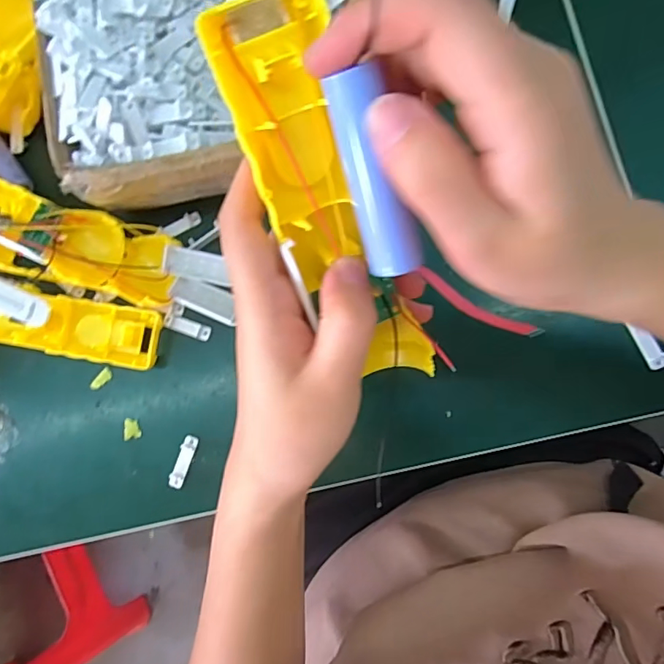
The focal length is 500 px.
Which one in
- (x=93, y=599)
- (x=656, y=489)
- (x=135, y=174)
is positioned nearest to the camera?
(x=135, y=174)

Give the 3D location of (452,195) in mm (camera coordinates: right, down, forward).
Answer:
(34, -39, 147)

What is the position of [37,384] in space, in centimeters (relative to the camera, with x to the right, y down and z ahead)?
(-22.8, 4.1, 37.5)

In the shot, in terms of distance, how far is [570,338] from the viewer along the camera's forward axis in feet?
1.139

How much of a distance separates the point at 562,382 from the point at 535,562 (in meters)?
0.119

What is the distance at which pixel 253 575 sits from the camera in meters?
0.242

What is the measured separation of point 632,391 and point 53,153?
405mm

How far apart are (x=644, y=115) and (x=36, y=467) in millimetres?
499

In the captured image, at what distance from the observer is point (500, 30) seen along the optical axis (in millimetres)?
126

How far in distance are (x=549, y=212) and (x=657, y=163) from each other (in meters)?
0.263

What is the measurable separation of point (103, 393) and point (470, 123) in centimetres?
33.1

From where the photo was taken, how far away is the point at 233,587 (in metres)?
0.246

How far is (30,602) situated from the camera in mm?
1153

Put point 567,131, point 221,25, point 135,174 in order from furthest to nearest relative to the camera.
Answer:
point 135,174
point 221,25
point 567,131

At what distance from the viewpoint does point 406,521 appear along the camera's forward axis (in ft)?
1.290

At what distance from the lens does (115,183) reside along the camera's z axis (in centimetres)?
30.4

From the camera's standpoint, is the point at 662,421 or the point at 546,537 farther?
the point at 662,421

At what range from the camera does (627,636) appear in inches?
9.20

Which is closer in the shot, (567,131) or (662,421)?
(567,131)

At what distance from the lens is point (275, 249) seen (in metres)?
0.192

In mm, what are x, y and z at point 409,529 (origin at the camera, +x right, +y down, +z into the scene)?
(59, 154, 387)

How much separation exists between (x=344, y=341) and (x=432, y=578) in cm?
23.7
